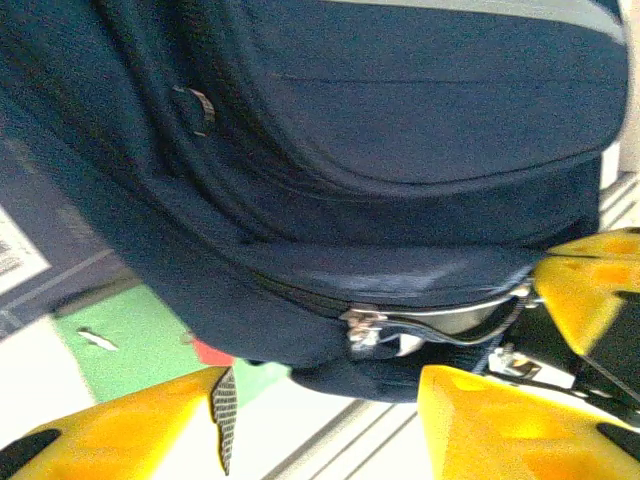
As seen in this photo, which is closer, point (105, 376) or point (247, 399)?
point (105, 376)

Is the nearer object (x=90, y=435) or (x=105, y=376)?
(x=90, y=435)

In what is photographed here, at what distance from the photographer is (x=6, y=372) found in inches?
6.19

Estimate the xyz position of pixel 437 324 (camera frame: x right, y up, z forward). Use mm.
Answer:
(43, -31, 145)

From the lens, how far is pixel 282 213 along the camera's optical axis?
4.42 inches

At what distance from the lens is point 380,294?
12.0 cm

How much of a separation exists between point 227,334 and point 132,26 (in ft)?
0.298

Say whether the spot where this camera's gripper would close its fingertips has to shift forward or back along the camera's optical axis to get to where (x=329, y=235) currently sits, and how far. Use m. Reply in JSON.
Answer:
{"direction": "forward", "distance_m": 0.025}

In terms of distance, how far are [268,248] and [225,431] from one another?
47 mm

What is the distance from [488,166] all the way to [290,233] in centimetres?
7.0

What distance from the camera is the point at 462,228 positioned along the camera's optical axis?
145 mm

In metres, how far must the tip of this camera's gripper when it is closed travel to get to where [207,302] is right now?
0.048

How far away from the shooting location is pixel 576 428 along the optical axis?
0.062 meters

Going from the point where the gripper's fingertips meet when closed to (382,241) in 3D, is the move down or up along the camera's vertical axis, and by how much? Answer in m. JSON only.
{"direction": "up", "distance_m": 0.034}

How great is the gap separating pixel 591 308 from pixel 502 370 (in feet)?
0.830

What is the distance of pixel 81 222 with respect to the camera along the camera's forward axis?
0.157 metres

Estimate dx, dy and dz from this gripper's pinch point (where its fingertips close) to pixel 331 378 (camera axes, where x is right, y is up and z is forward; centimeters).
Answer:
(0.2, -1.7, 5.3)

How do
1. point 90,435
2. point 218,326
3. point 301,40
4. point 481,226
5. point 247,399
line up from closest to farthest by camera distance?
point 90,435 → point 301,40 → point 218,326 → point 481,226 → point 247,399

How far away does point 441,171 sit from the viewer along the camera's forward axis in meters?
0.119

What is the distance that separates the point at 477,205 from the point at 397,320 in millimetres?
56

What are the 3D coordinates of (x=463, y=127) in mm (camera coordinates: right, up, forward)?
(46, 36, 126)

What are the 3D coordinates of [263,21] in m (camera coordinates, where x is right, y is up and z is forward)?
(-0.014, 0.054, 0.097)

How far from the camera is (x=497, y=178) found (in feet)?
0.440

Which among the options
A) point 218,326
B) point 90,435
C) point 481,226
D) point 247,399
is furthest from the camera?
point 247,399

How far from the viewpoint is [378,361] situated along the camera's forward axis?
0.147 metres

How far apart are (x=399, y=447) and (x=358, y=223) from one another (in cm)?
28.9

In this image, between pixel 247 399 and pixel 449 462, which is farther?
pixel 247 399
